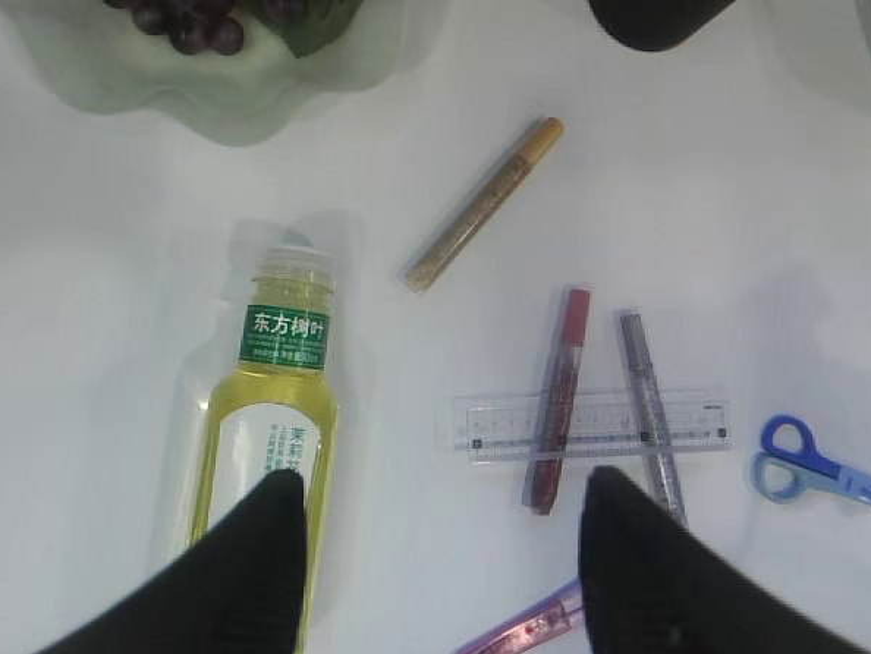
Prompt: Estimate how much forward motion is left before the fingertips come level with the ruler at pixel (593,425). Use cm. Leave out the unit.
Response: 26.7

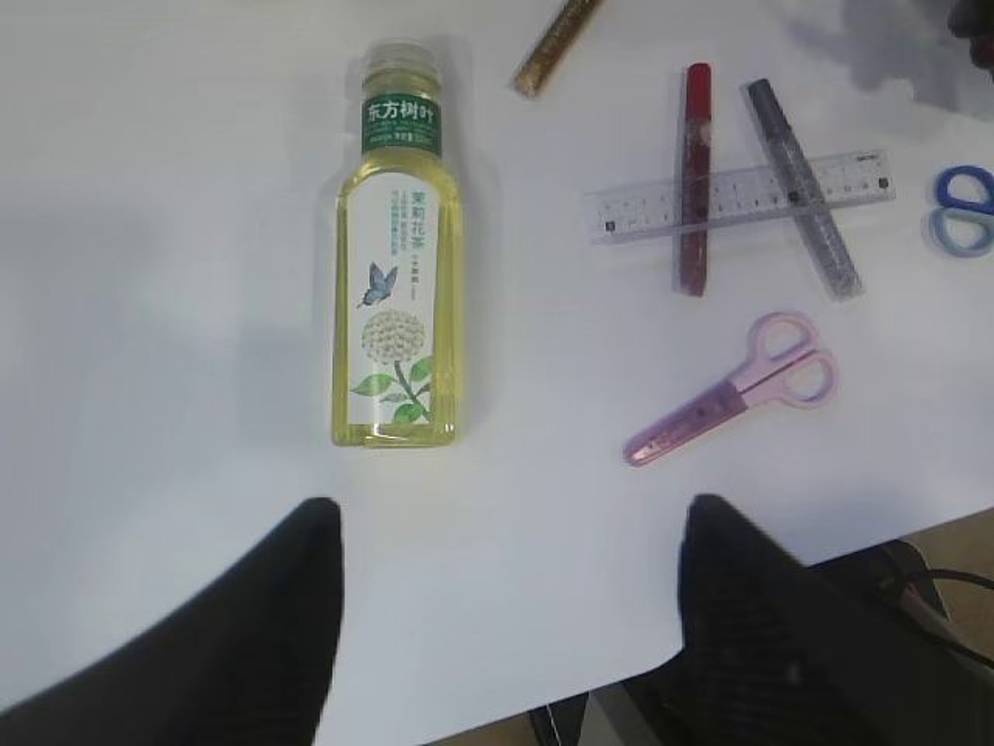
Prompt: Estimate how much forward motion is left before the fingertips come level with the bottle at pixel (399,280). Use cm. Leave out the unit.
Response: 23.9

